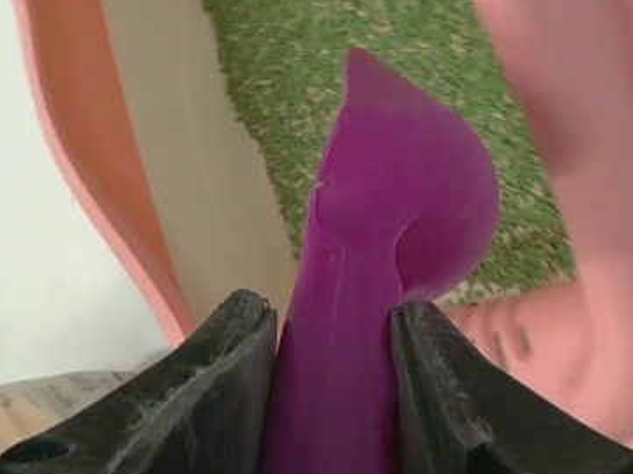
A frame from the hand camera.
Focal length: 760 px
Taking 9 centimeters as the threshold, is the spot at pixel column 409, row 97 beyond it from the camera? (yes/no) Yes
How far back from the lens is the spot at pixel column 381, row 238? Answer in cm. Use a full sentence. Along the camera's viewing axis, the spot at pixel column 381, row 238 is 16.9 centimeters out.
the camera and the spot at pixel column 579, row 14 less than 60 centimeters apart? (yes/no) Yes
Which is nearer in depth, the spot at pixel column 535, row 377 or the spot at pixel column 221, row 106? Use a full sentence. Between the spot at pixel column 221, row 106 and the spot at pixel column 535, row 377, the nearer to the camera turns out to be the spot at pixel column 535, row 377.
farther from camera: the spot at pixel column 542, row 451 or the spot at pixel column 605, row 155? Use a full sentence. Of the spot at pixel column 542, row 451 and the spot at pixel column 605, row 155, the more remote from the camera is the spot at pixel column 605, row 155.
